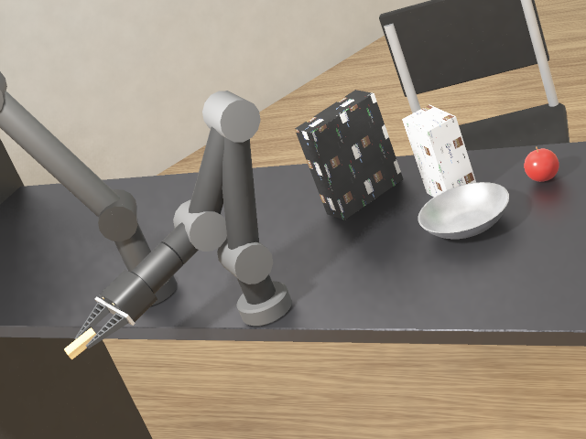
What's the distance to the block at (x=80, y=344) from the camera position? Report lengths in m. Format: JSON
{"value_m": 1.97}
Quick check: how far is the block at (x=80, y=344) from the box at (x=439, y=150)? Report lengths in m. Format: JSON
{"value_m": 0.72}
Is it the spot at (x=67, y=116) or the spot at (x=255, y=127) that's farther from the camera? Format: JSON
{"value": "spot at (x=67, y=116)"}
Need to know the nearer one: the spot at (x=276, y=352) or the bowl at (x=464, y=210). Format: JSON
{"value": "bowl at (x=464, y=210)"}
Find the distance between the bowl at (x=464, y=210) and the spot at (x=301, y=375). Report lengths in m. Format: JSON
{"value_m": 1.45}
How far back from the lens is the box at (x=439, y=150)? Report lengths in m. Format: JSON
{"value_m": 2.17}
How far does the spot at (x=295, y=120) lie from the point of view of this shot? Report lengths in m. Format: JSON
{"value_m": 5.19}
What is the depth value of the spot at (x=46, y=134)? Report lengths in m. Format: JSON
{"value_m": 2.14}
